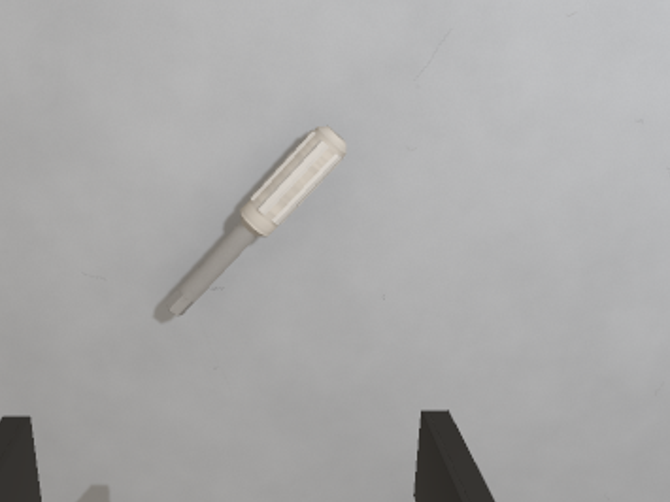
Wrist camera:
If you measured from the camera, would the screwdriver @ (267, 208) or pixel (631, 401) be closer? the screwdriver @ (267, 208)
Does the camera see pixel (436, 370) at a greater distance than pixel (318, 100)? Reply YES or NO. YES
What is the distance between the camera and pixel (155, 440)? 12 inches
Give me the range from the camera to pixel (304, 433). 13 inches
